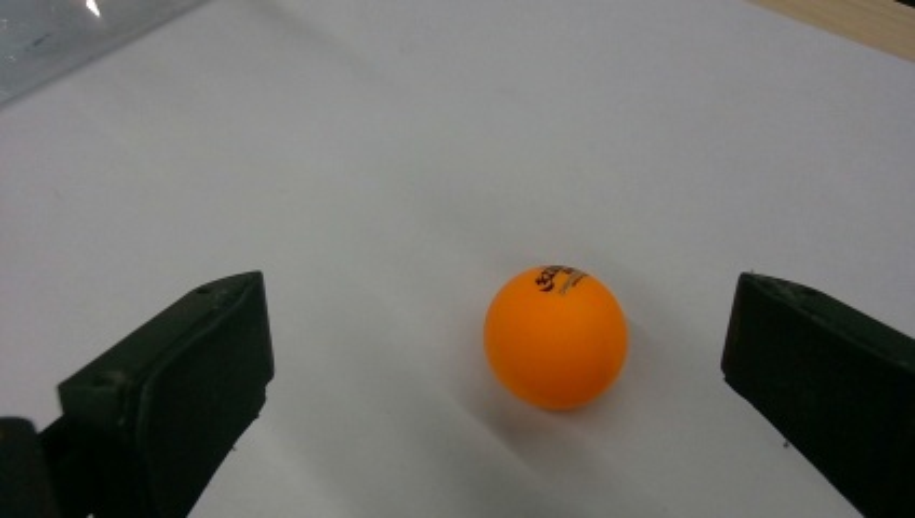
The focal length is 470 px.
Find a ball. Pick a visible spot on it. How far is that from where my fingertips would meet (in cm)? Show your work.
Where the fingertips would meet: pixel (493, 285), depth: about 11.2 cm
Ball: pixel (555, 335), depth: about 11.8 cm
Forward = object depth - fingertip depth = 11.8 - 11.2 = 0.6 cm
Right of the fingertips: about 1.6 cm
Down from the fingertips: about 1.3 cm
Total distance = sqrt(forward^2 + right^2 + down^2) = sqrt(0.6^2 + 1.6^2 + 1.3^2) = 2.1 cm
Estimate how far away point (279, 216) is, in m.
0.181
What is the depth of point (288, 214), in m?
0.181
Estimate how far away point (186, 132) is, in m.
0.204
